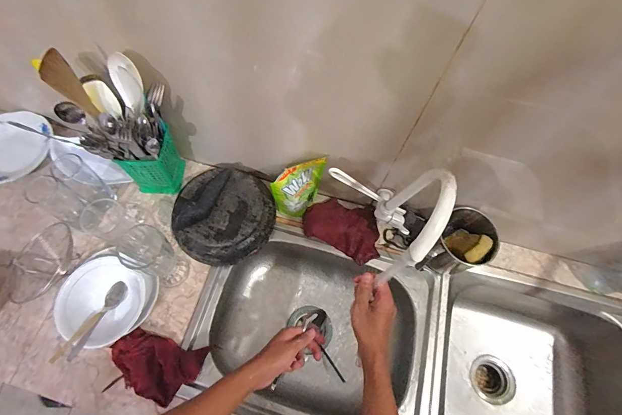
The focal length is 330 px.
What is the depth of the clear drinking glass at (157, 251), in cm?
65.4
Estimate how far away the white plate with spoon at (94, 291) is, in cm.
67.5
